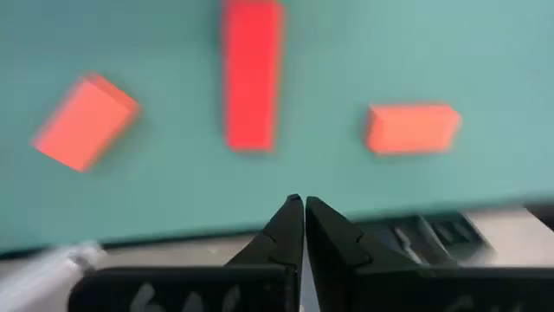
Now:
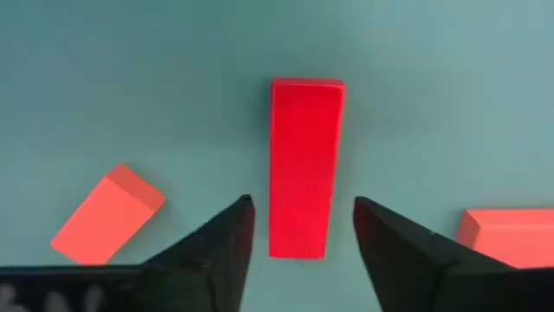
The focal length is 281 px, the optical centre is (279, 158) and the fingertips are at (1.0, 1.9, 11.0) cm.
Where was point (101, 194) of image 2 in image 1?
[86, 98]
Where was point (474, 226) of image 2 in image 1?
[377, 120]
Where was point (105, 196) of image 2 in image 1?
[91, 100]
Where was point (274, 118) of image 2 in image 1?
[229, 36]
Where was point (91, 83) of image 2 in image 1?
out of view
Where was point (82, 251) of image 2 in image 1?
[71, 154]
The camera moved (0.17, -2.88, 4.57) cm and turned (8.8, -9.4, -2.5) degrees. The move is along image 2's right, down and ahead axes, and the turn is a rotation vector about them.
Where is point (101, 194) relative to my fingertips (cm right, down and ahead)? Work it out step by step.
In image 1: (86, 98)
Lens distortion: small
Corrected for the turn = (86, 98) rotated by (-8.8, 9.4, 2.5) degrees = (152, 139)
Shift in y = 139 - 194 = -55 px
Pixels from centre = 139 - 158 = -19 px
Depth = (focal length * move down - pixels from centre * move ahead) / shift = (281 * (-2.88) - (-19) * 4.57) / (-55) = (-809.28 - (-86.83)) / (-55) = -722.45 / (-55) = 13.1 cm
Right of the camera = (x - centre x) * depth / focal length = (101 - 279) * 13.1 / 281 = -8.3 cm
Down from the camera = (y - centre y) * depth / focal length = (194 - 158) * 13.1 / 281 = 1.7 cm
Offset = (right, down, depth) - fingertips = (-8.3, 1.7, 13.1) - (1.0, 1.9, 11.0) = (-9.3, -0.2, 2.1) cm
Between the fingers? no
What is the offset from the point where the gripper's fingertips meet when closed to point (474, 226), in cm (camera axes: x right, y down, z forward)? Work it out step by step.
In image 1: (377, 120)
Lens distortion: small
Corrected for the turn = (377, 120) rotated by (-8.8, 9.4, 2.5) degrees = (432, 168)
Shift in y = 168 - 226 = -58 px
Pixels from centre = 168 - 158 = 10 px
Depth = (focal length * move down - pixels from centre * move ahead) / shift = (281 * (-2.88) - 10 * 4.57) / (-58) = (-809.28 - 45.7) / (-58) = -854.98 / (-58) = 14.7 cm
Right of the camera = (x - centre x) * depth / focal length = (474 - 279) * 14.7 / 281 = 10.2 cm
Down from the camera = (y - centre y) * depth / focal length = (226 - 158) * 14.7 / 281 = 3.6 cm
Offset = (right, down, depth) - fingertips = (10.2, 3.6, 14.7) - (1.0, 1.9, 11.0) = (9.2, 1.7, 3.7) cm
Between the fingers? no
